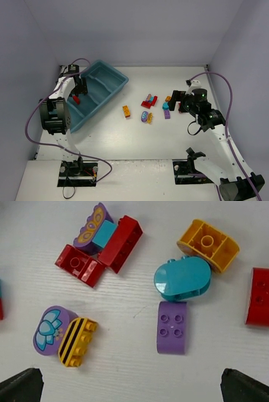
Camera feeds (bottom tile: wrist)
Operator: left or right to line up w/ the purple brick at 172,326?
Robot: The answer is right.
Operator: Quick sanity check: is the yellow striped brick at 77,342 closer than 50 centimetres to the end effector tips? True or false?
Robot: True.
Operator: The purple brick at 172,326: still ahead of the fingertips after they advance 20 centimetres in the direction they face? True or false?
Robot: False.
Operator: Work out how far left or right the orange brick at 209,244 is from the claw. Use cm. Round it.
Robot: Around 9 centimetres right.
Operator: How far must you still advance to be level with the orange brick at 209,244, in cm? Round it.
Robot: 21 centimetres.
